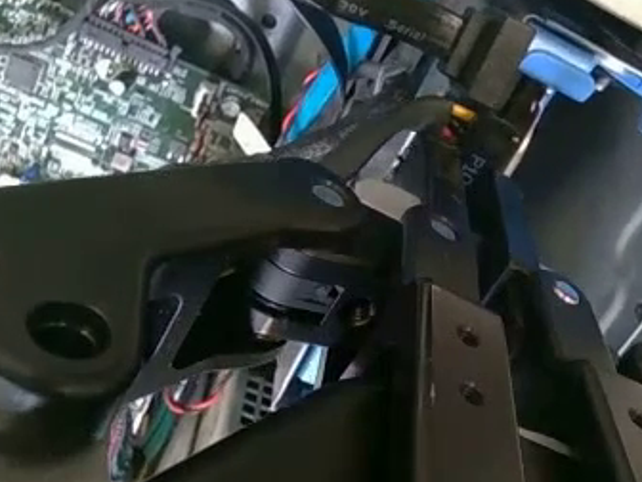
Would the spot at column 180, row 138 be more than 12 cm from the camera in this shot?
Yep.

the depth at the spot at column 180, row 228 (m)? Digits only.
0.092

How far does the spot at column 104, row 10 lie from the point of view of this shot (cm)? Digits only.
27.5

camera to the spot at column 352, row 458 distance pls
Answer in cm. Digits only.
8.0

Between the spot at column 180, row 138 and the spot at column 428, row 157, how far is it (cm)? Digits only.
17.6

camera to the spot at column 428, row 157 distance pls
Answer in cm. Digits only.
14.4

